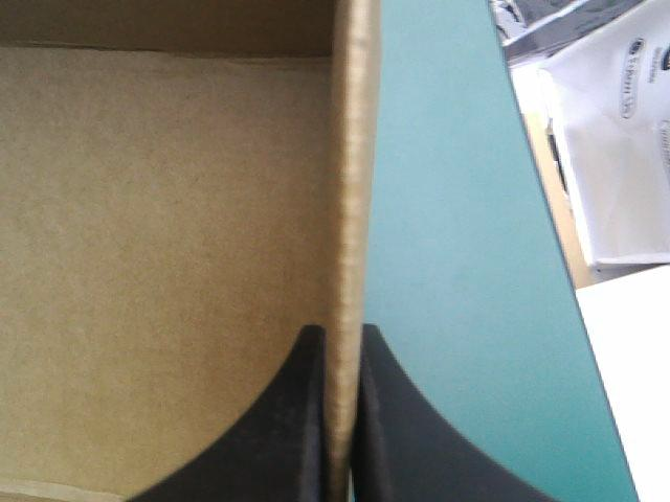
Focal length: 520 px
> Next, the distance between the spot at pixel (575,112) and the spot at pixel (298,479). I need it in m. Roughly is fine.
about 0.53 m
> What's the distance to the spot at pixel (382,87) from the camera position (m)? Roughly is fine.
about 0.30 m
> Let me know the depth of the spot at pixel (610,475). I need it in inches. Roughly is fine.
about 11 in
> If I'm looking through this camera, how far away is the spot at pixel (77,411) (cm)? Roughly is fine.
about 20 cm
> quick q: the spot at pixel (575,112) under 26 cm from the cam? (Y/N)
N
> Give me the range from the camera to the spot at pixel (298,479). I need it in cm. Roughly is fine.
about 6 cm
